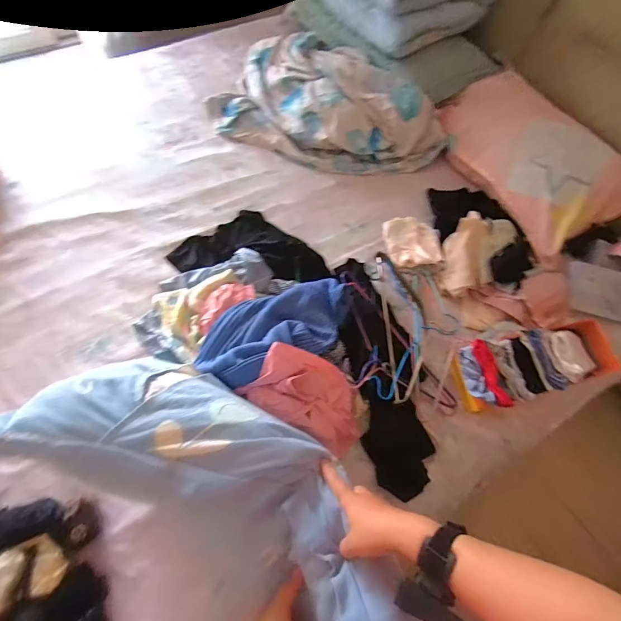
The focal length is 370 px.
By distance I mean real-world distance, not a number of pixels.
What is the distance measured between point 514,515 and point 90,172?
5.828 ft

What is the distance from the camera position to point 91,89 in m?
1.431

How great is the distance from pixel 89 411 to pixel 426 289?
33.15 inches

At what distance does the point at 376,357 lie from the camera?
886 mm

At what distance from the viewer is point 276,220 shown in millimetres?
1109

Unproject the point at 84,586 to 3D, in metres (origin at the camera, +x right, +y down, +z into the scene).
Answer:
(-0.403, 0.491, 0.664)

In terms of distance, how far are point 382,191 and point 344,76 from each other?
373 millimetres

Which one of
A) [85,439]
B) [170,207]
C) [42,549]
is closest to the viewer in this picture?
[85,439]

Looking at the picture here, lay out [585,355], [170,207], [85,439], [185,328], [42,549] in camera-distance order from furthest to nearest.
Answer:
[170,207] > [585,355] > [185,328] > [42,549] > [85,439]

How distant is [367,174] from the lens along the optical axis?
1246 mm

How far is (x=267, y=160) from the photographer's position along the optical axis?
1.215 m

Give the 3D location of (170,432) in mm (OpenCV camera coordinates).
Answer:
(-193, 168, 513)

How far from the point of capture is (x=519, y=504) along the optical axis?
1.269m

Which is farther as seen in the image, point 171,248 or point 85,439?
point 171,248

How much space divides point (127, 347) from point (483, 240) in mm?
947

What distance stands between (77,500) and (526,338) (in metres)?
1.019

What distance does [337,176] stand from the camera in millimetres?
1241

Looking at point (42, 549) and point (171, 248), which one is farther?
point (171, 248)

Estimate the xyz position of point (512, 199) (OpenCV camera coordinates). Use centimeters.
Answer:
(60.6, -33.3, 112.1)

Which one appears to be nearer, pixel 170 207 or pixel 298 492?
pixel 298 492

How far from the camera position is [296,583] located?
0.530m

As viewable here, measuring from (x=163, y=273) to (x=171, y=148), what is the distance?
0.468 m

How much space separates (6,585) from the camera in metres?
0.628
